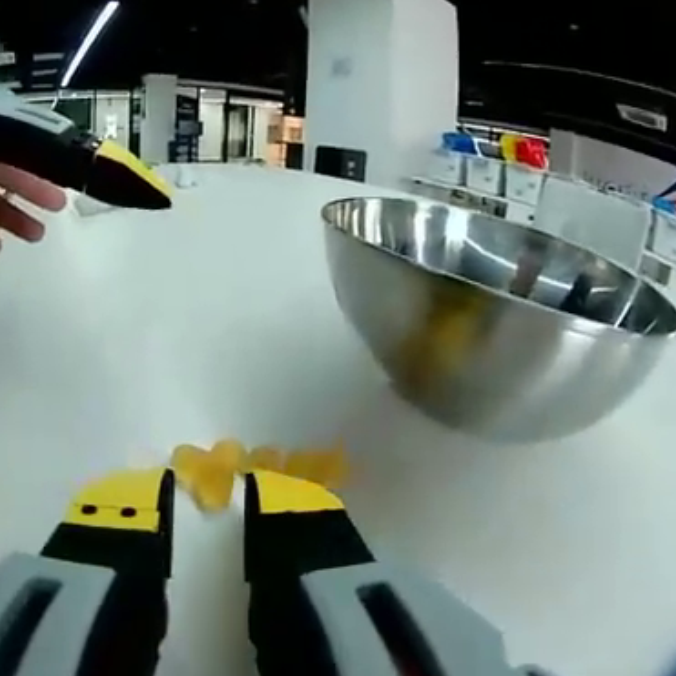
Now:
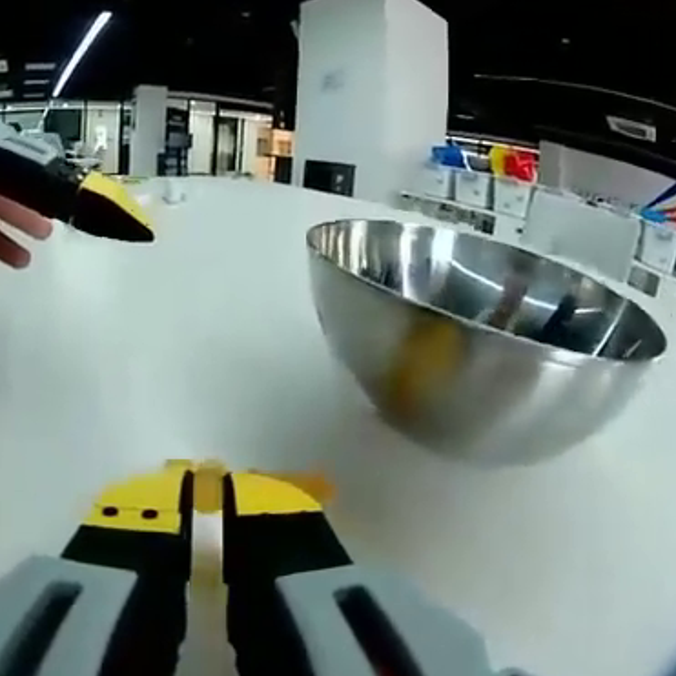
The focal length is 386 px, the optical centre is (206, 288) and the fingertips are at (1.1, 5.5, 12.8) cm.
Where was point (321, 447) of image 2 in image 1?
[340, 427]
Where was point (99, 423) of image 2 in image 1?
[113, 407]
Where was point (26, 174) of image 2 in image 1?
[38, 143]
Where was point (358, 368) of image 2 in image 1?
[375, 341]
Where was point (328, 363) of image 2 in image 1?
[347, 341]
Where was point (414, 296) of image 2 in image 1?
[432, 267]
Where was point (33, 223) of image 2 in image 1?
[46, 195]
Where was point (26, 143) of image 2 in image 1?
[38, 113]
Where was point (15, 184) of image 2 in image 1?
[27, 154]
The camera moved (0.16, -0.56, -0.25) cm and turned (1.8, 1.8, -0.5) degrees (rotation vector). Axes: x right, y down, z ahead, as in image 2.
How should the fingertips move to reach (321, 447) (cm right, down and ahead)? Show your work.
Same point in image 1: (340, 427)
Lens distortion: too large to triangulate
Estimated depth ≈ 16.7 cm
Right of the camera ≈ 5.5 cm
Down from the camera ≈ 7.6 cm
Offset = (right, down, depth) − fingertips = (5.5, 7.6, 16.7) − (1.1, 5.5, 12.8) = (4.4, 2.1, 3.9) cm
Between the fingers? no
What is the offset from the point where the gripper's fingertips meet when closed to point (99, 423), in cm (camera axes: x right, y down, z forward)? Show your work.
Same point in image 1: (113, 407)
Lens distortion: small
With the camera's turn undone = (113, 407) rotated by (-1.8, -1.8, 0.5) degrees = (98, 421)
Parallax in y = 421 − 423 = -2 px, too small to triangulate
Estimated depth ≈ 17.7 cm
Right of the camera ≈ -5.3 cm
Down from the camera ≈ 6.7 cm
Offset = (right, down, depth) − fingertips = (-5.3, 6.7, 17.7) − (1.1, 5.5, 12.8) = (-6.4, 1.2, 4.9) cm
Between the fingers? no
